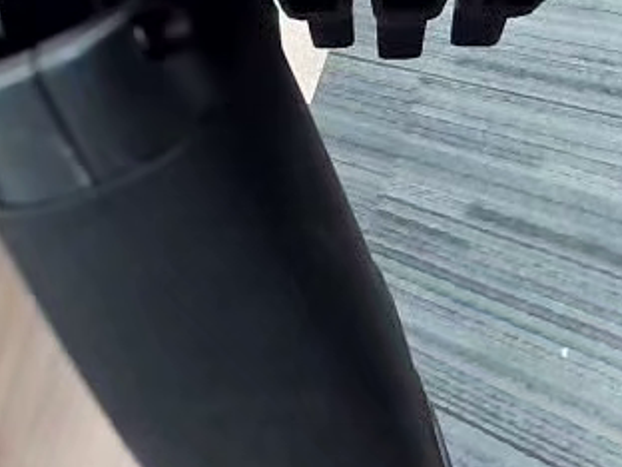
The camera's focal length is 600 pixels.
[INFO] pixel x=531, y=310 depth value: 23.5 inches.
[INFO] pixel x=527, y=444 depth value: 23.6 inches.
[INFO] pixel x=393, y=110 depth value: 25.9 inches.
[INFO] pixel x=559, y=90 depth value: 23.0 inches.
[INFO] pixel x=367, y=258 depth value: 2.7 inches.
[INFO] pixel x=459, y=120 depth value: 24.6 inches.
